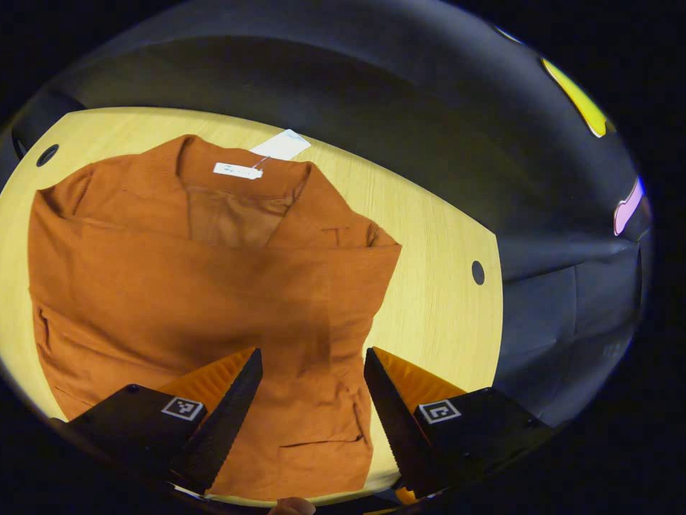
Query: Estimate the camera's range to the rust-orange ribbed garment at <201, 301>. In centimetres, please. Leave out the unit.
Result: 17.6
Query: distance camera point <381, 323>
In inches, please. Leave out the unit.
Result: 10.7
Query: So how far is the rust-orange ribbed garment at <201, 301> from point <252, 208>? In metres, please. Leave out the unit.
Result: 0.129
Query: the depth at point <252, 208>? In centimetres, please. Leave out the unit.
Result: 23.9
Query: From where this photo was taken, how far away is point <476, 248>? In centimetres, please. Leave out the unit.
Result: 43.3
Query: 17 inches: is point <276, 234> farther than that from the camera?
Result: no
